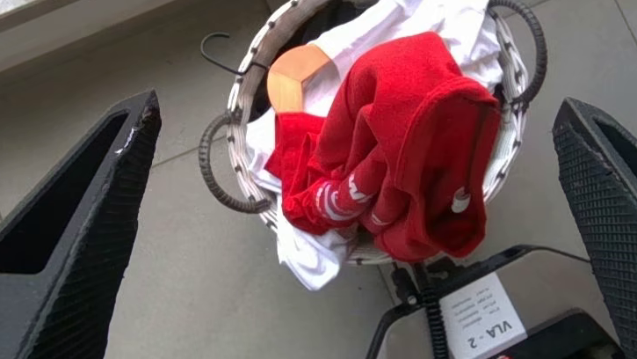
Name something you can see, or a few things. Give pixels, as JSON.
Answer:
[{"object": "laundry basket", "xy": [250, 75]}, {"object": "red T-shirt", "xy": [403, 146]}, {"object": "dark wire handles", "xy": [542, 54]}, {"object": "wooden hanger", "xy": [293, 71]}]

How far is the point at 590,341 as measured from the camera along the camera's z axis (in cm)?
81.3

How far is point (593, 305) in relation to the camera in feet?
2.63

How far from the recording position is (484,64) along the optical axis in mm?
740

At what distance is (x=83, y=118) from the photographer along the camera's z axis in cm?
108.2

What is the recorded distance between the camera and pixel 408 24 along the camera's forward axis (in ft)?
2.39

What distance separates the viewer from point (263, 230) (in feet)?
3.55

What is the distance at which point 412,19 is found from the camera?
2.397ft
